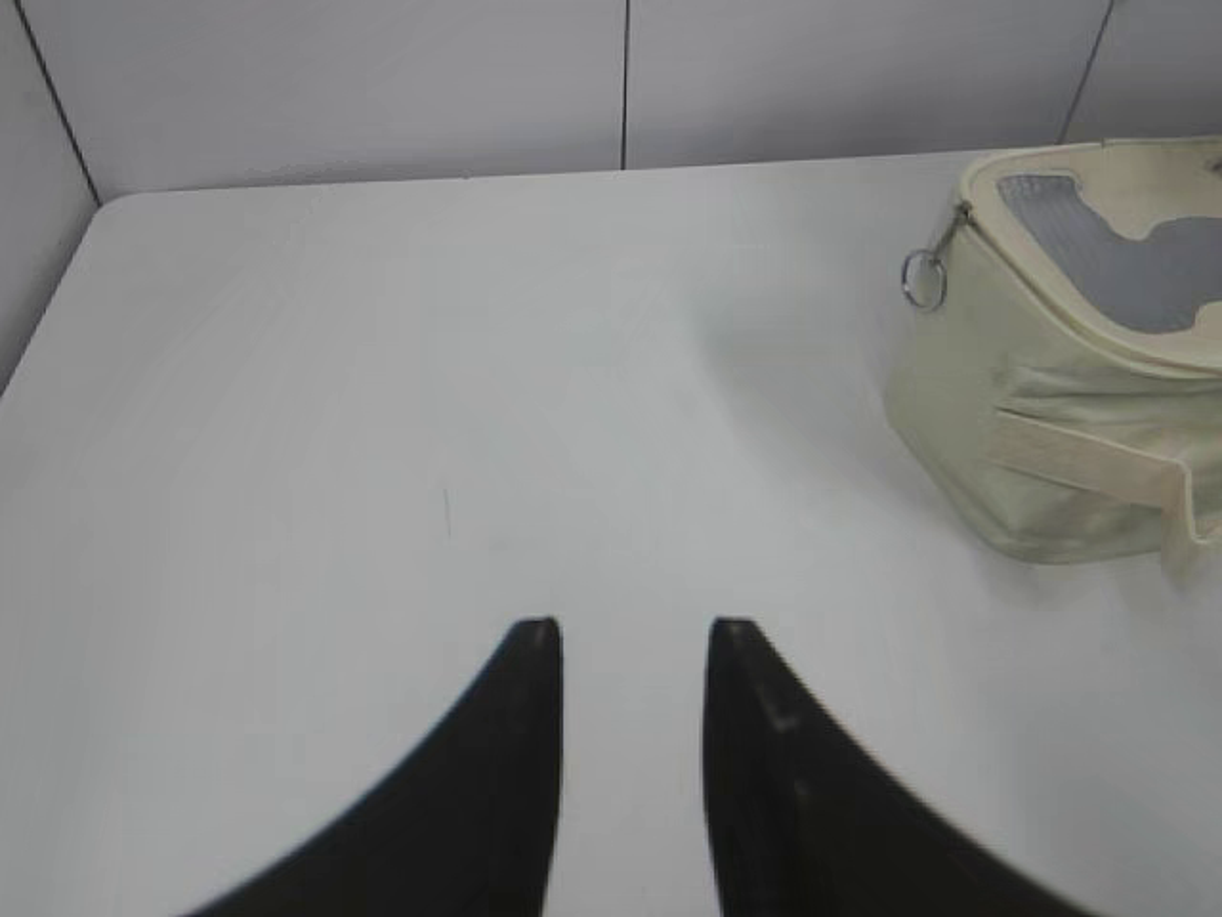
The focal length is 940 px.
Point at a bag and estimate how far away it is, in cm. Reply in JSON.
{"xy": [1068, 383], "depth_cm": 36.6}
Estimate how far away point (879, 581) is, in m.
0.427
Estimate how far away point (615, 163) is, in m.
0.722
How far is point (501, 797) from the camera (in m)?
0.078
